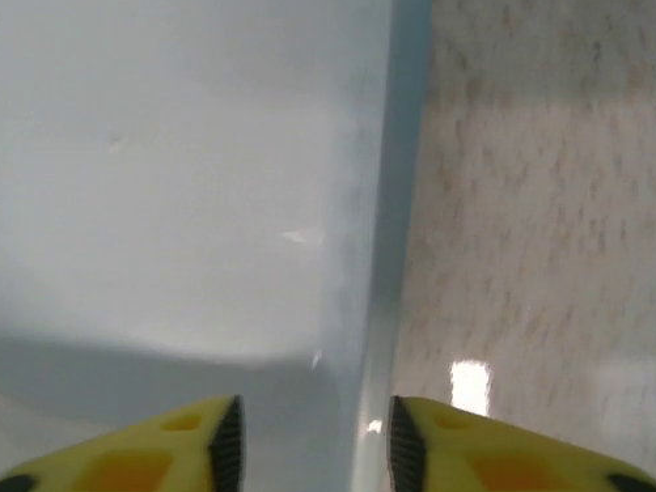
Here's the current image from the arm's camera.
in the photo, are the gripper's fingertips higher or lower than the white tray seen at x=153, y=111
Lower

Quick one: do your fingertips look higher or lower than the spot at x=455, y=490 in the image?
Higher

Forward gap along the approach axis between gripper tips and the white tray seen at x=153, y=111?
81 mm

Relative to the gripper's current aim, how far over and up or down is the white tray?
Left: 47 mm and up: 37 mm

